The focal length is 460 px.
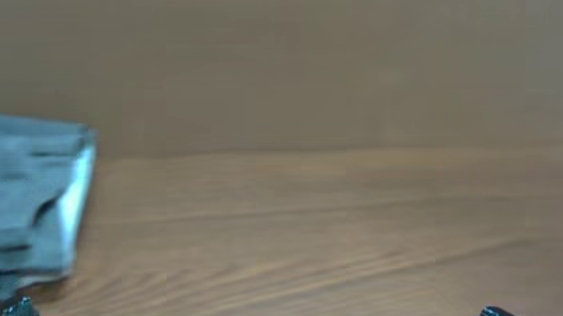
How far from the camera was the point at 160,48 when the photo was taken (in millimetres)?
575

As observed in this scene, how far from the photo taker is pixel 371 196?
61.0cm

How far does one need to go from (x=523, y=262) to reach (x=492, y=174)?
0.214m

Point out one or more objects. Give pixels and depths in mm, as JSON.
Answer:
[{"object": "brown wall", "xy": [256, 23], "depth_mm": 593}]

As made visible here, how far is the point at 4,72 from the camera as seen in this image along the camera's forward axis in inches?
21.29

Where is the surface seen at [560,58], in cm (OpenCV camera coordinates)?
(44.8, -16.1, 75.1)

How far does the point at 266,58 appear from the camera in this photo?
2.030 feet

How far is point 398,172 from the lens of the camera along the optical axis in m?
0.679

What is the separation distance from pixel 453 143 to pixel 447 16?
0.714 ft

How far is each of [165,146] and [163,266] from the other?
23.7 centimetres

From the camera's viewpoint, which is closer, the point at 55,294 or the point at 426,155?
the point at 55,294

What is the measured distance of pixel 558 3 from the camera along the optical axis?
0.700 metres

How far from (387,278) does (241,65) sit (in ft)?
1.087

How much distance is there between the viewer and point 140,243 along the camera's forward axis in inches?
18.81

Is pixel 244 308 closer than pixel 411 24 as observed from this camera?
Yes

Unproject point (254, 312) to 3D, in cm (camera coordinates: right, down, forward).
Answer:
(-2.5, 14.1, 41.1)

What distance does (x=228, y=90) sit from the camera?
627 mm

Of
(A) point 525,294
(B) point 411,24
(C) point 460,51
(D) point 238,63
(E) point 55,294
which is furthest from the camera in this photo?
(C) point 460,51
